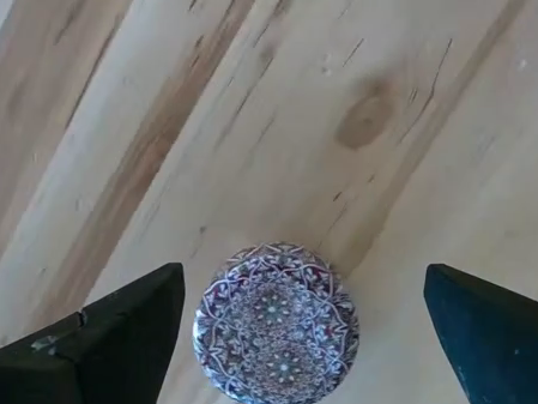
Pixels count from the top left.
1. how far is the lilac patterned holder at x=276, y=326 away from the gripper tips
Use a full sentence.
The gap from the gripper tips to the lilac patterned holder is around 3.9 centimeters.
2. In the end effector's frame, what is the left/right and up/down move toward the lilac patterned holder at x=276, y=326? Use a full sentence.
The alignment correction needed for the lilac patterned holder at x=276, y=326 in gripper coordinates is 0.7 centimeters to the left and 3.0 centimeters down.
